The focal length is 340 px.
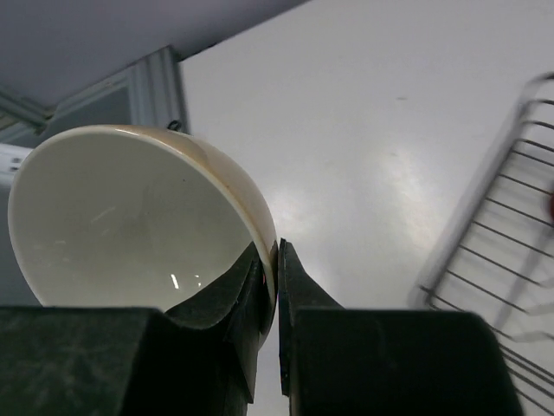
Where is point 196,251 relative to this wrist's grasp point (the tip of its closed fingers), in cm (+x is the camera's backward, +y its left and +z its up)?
(-2.7, 4.0, -0.5)

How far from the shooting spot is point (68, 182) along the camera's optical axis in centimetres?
14.3

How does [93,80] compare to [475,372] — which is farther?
[93,80]

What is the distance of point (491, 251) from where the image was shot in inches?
14.43

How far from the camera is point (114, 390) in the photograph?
29 millimetres

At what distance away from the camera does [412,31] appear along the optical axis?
0.46 metres

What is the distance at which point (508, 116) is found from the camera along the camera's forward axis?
394mm

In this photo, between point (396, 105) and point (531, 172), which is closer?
point (531, 172)

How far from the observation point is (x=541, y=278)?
1.134 ft

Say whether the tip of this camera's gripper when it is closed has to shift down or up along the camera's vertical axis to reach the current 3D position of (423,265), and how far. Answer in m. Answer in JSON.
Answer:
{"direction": "down", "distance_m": 0.049}

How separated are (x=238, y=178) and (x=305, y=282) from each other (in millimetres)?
50

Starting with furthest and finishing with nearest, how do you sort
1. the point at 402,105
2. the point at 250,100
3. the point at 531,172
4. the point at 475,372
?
the point at 250,100, the point at 402,105, the point at 531,172, the point at 475,372

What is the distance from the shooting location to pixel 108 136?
12.7cm

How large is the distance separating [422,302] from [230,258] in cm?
28.7

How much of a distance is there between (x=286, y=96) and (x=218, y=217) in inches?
14.78

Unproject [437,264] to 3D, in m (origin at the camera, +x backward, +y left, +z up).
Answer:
(-0.380, -0.172, -0.065)

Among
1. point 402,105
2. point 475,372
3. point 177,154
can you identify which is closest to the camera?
point 475,372

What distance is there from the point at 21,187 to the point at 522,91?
1.586ft

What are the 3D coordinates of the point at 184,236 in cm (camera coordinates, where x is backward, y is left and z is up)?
(-17.5, 5.1, -1.5)

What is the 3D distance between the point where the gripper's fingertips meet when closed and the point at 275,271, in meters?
0.03

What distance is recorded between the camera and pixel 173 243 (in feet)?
0.58

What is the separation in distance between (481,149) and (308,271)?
0.25 m

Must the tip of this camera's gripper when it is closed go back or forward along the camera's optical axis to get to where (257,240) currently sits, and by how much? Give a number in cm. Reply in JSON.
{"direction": "back", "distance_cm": 3.4}

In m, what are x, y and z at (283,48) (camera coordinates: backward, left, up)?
(-0.523, 0.001, 0.243)

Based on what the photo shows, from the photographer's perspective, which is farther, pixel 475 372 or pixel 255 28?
pixel 255 28

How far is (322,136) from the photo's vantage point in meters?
0.47

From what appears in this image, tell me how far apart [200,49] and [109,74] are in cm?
17.9
